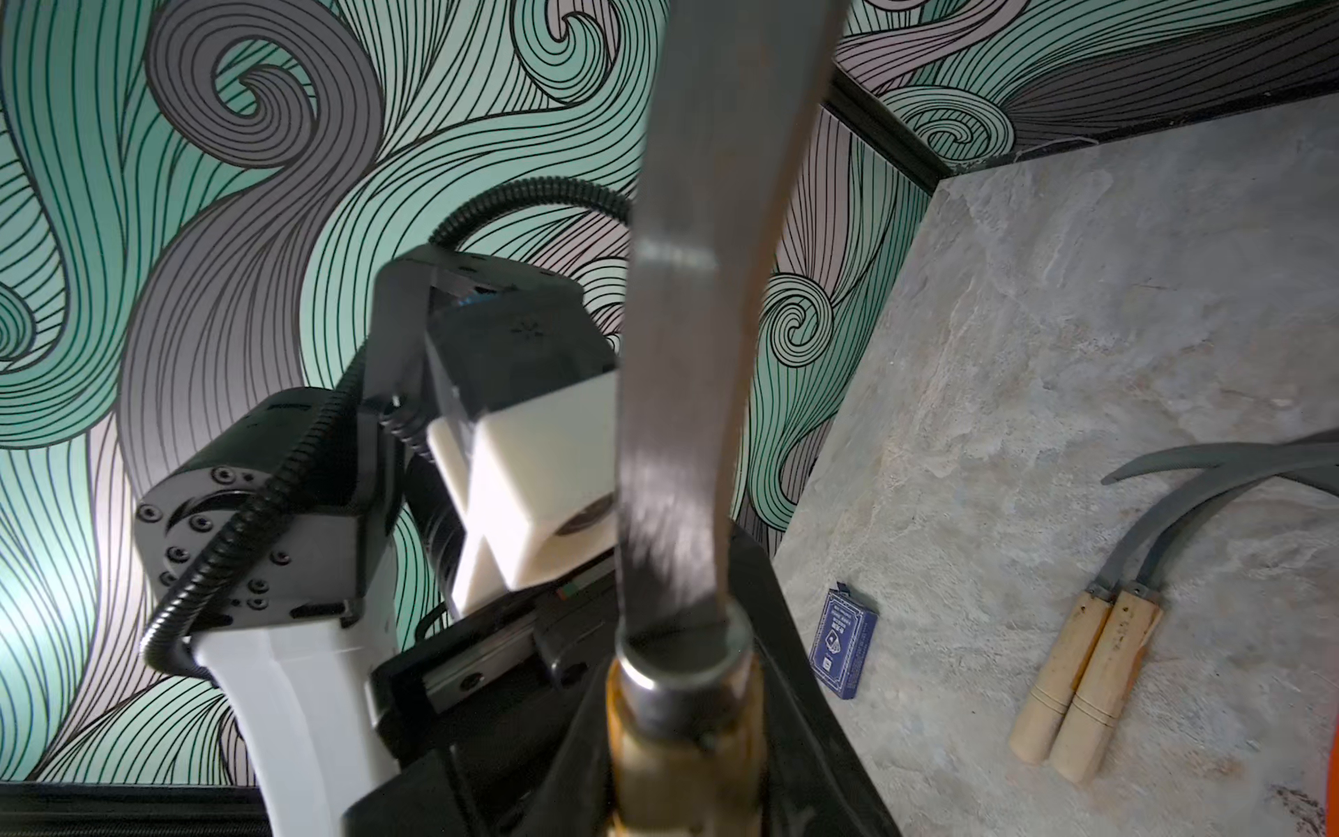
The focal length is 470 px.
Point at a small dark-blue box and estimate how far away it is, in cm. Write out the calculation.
Position in the image: (848, 620)
Endpoints: (817, 633), (868, 648)
Apparent size = sqrt((868 - 817)**2 + (648 - 633)**2) = 53 px
True size ~ 5.7 cm
Depth = focal length * true size / apparent size = 470 * 5.7 / 53 = 50.5 cm
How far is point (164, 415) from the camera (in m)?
0.462
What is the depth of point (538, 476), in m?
0.072
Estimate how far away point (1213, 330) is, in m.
0.351
